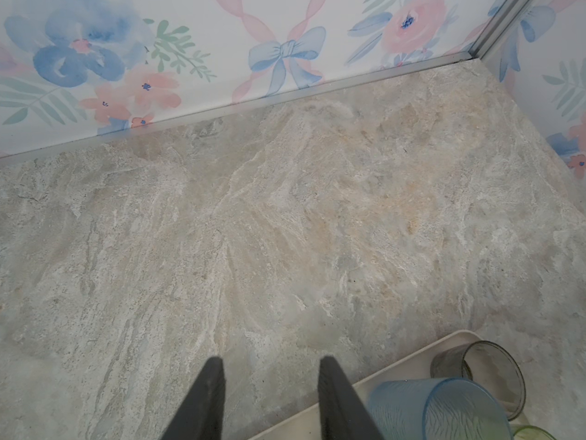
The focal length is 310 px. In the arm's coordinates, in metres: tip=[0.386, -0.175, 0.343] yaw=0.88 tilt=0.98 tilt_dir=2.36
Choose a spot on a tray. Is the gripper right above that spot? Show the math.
Tray: at (292, 437)
Where the gripper would land: (242, 374)
Offset right in the image ~ 0.060 m
Offset up in the image ~ -0.060 m
Image right, in the arm's axes = (cos(yaw), sin(yaw)) = (cos(0.88), sin(0.88)) = (0.637, 0.771)
Image up, in the arm's axes = (-sin(yaw), cos(yaw)) = (-0.771, 0.637)
Move = offset right * image right + offset up * image up = 0.060 * (0.637, 0.771) + (-0.060) * (-0.771, 0.637) = (0.084, 0.008) m
Target = tip + move = (0.386, -0.175) + (0.084, 0.008) = (0.470, -0.167) m
Distance to move = sqrt(0.084**2 + 0.008**2) = 0.084 m
Lined up (within 0.02 m)? 0.084 >= 0.02, so no
